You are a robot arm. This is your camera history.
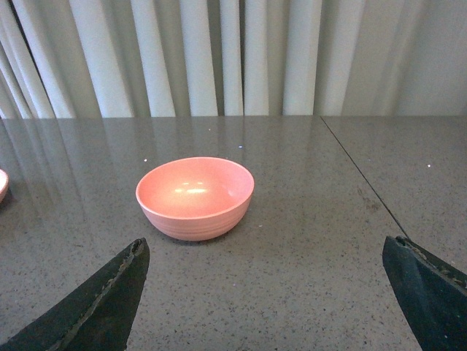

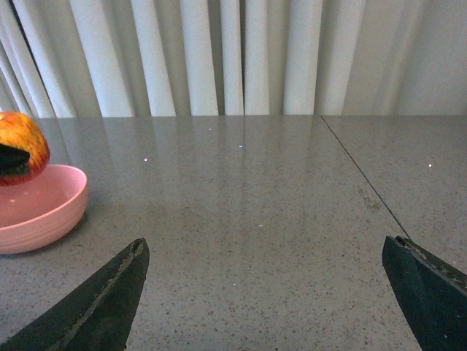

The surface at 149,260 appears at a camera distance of 0.304 m.
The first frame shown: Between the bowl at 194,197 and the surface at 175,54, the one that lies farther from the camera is the surface at 175,54.
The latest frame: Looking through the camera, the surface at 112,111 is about 0.713 m away.
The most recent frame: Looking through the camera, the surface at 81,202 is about 0.329 m away.
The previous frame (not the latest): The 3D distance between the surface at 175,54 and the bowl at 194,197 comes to 0.422 m.
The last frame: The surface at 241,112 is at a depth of 0.716 m.
